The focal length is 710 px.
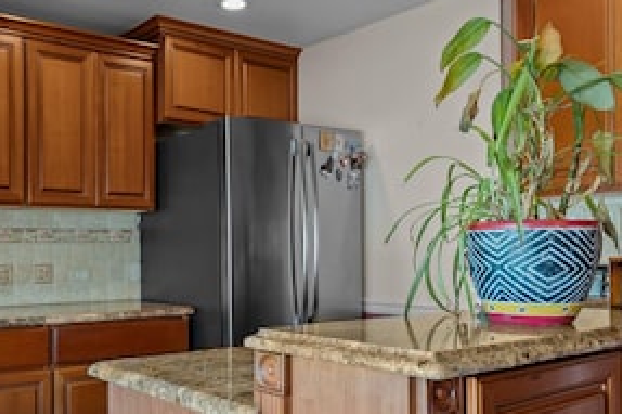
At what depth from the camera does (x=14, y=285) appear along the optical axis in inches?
133

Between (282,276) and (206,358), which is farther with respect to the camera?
(282,276)

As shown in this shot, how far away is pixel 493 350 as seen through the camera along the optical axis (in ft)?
3.38

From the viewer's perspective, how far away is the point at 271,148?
3.49 m

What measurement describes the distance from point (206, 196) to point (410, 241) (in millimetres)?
1045

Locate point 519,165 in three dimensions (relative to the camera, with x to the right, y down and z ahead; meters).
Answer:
(0.37, -0.07, 1.35)

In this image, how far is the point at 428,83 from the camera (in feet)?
11.8

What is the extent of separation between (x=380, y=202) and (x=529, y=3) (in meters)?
1.36

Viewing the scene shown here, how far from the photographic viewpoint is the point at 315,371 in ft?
3.74

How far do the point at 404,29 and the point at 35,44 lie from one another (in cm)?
181

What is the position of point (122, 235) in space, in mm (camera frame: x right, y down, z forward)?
(-1054, 159, 3826)

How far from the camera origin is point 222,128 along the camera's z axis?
3369 millimetres

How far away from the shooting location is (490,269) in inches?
51.4

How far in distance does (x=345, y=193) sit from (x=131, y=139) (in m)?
1.15

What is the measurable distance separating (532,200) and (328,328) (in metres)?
0.44

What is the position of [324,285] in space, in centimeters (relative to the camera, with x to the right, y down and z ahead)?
(5, 41, 365)

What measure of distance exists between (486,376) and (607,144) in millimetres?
635

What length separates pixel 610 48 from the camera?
8.33 ft

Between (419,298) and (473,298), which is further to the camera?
(419,298)

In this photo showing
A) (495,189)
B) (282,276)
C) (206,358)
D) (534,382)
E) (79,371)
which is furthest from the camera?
(282,276)

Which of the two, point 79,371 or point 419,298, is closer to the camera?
point 79,371

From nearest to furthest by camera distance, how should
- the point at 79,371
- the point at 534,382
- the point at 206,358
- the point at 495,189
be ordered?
1. the point at 534,382
2. the point at 495,189
3. the point at 206,358
4. the point at 79,371

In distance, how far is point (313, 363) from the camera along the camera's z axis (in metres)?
1.14
